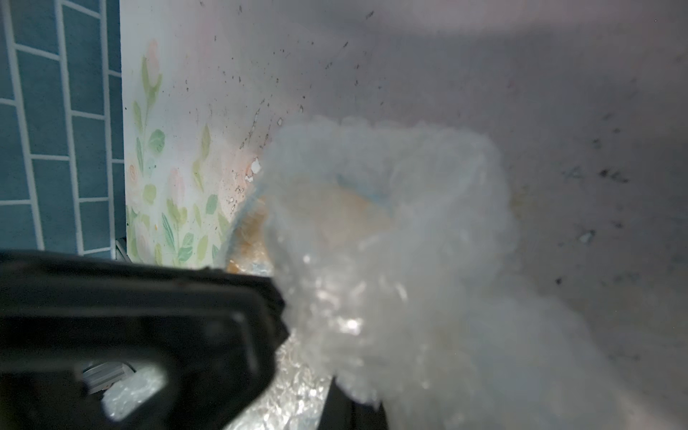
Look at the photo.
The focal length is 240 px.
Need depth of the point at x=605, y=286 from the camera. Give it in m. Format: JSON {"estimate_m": 0.083}
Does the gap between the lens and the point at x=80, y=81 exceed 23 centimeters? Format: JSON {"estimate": true}
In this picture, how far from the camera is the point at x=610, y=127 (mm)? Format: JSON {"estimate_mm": 78}
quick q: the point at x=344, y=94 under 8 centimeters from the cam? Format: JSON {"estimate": false}
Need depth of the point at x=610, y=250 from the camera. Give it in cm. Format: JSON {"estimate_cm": 8.1}
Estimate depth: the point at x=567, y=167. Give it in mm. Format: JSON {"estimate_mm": 85}
